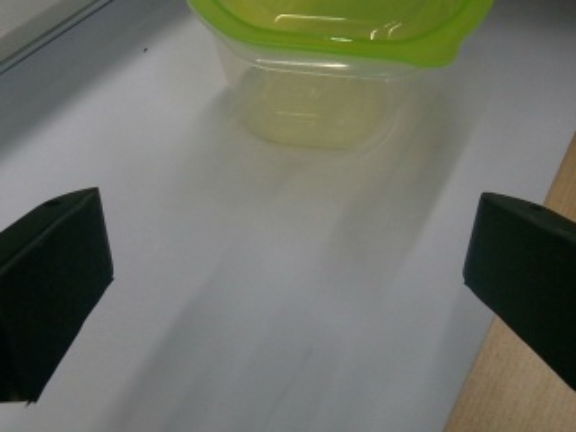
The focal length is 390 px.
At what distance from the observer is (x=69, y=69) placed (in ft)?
0.61

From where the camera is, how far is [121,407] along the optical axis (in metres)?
0.12

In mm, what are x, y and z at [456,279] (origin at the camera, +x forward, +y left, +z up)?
(144, -60, -23)

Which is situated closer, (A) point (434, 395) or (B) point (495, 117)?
(A) point (434, 395)

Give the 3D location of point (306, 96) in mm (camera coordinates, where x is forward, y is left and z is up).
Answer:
(186, -9, 57)

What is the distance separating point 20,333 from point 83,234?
26 mm

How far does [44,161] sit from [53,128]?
1.8cm

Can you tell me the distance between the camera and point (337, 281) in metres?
0.14

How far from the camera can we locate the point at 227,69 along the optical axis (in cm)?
19.3

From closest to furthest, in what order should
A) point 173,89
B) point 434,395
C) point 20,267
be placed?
1. point 20,267
2. point 434,395
3. point 173,89

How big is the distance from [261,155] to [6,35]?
0.14 metres

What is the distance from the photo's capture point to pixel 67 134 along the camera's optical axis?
0.17 m

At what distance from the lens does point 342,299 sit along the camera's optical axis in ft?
0.45

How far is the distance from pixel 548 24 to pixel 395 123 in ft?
0.40

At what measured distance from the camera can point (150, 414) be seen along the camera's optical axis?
0.12 m

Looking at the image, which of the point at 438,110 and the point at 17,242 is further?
the point at 438,110

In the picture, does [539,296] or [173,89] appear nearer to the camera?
[539,296]

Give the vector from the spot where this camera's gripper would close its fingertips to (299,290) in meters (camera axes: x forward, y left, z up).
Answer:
(0.026, -0.002, -0.024)

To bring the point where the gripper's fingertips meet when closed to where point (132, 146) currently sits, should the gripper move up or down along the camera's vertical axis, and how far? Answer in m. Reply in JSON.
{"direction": "up", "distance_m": 0.032}

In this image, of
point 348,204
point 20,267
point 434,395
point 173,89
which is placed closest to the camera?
point 20,267

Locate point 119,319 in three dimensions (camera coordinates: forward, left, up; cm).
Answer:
(12.9, 5.7, -3.5)

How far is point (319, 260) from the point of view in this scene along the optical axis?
14.5 centimetres

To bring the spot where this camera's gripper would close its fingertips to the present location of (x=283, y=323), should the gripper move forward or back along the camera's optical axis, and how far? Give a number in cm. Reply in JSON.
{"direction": "forward", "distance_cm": 2.0}

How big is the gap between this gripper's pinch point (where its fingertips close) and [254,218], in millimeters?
43

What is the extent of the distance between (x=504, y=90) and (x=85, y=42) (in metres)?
0.21

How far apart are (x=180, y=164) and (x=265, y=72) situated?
0.07m

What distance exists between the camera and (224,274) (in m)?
0.14
